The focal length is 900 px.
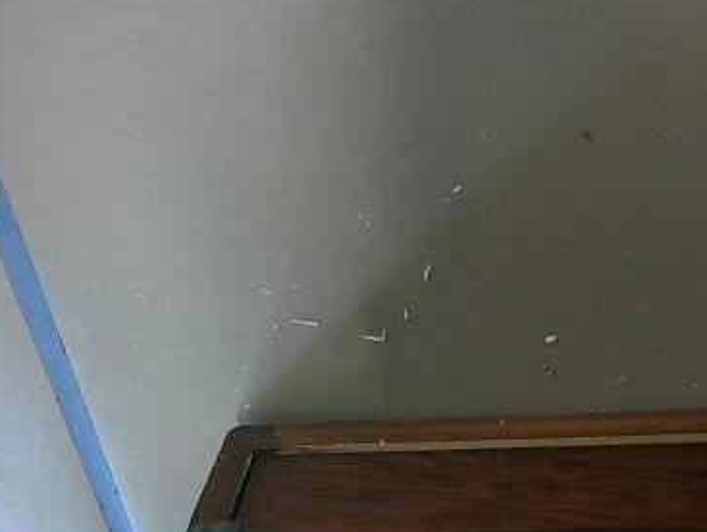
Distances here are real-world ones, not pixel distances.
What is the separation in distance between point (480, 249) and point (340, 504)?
0.296 ft

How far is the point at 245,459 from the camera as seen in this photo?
0.988ft

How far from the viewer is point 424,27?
0.774 ft

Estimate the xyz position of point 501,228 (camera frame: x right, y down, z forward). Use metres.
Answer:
(0.044, -0.011, 0.263)

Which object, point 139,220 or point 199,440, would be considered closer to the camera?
point 139,220

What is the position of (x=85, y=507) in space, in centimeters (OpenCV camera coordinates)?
(-10.3, 9.4, 35.7)

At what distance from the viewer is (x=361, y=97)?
24.9 centimetres

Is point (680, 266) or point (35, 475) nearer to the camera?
point (680, 266)

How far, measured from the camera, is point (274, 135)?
0.850ft

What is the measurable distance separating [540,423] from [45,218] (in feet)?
0.555

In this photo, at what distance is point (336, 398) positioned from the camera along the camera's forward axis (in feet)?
1.008

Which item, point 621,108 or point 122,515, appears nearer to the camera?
point 621,108

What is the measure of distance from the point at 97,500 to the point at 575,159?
0.739ft

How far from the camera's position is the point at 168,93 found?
258 millimetres

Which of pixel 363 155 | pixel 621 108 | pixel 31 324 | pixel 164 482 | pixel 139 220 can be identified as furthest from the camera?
pixel 164 482

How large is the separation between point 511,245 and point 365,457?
0.086 metres

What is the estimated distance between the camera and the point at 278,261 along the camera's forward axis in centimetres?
28.2

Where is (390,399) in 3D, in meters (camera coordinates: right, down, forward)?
(0.012, 0.045, 0.304)

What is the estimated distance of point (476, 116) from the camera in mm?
246

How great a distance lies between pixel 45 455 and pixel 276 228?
14.0cm

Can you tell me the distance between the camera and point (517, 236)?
0.864ft

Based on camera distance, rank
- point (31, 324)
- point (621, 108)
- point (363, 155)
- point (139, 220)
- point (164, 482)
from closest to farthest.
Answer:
point (621, 108) < point (363, 155) < point (139, 220) < point (31, 324) < point (164, 482)

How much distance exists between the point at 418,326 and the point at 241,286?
0.188 feet
